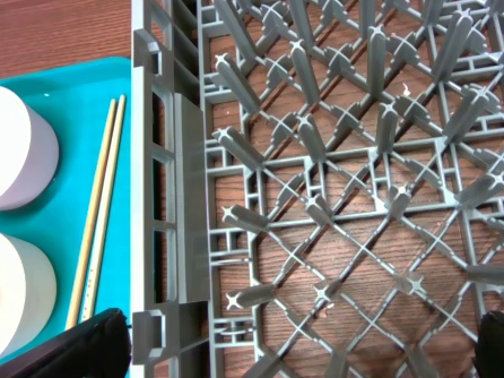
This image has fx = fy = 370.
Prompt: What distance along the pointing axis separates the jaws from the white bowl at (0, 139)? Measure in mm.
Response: Approx. 236 mm.

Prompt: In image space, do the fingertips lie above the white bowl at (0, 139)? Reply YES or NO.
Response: NO.

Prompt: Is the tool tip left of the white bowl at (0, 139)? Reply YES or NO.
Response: NO.

